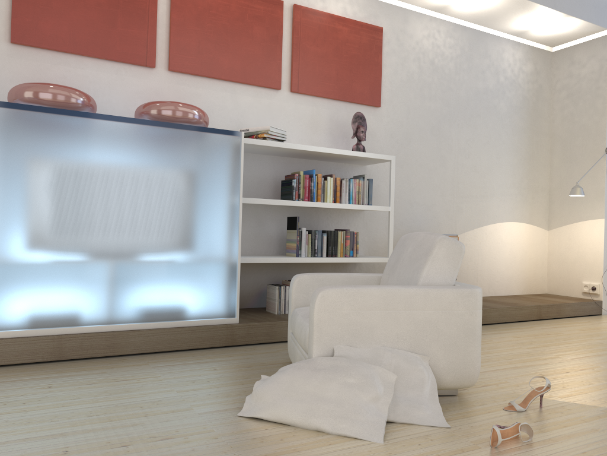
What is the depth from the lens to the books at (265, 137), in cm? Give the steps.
Edge pixels: (245, 135), (286, 140)
Real size across the view ≈ 34.5 cm
Apparent size = √((286 − 245)² + (140 − 135)²) = 41 px
Focal length ≈ 530 px
Distance = focal length × real size ÷ apparent size = 530 × 34.5 ÷ 41 = 446.0 cm
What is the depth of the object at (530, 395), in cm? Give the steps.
Edge pixels: (544, 376), (511, 411)
Real size across the view ≈ 23.9 cm
Apparent size = √((544 − 511)² + (411 − 376)²) = 48 px
Distance = focal length × real size ÷ apparent size = 530 × 23.9 ÷ 48 = 263.9 cm
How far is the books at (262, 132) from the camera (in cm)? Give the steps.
Edge pixels: (244, 133), (286, 134)
Real size across the view ≈ 35.2 cm
Apparent size = √((286 − 244)² + (134 − 133)²) = 42 px
Distance = focal length × real size ÷ apparent size = 530 × 35.2 ÷ 42 = 444.2 cm
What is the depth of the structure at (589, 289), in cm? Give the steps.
Edge pixels: (582, 288), (599, 288)
Real size across the view ≈ 20.3 cm
Apparent size = 599 − 582 = 17 px
Distance = focal length × real size ÷ apparent size = 530 × 20.3 ÷ 17 = 632.9 cm
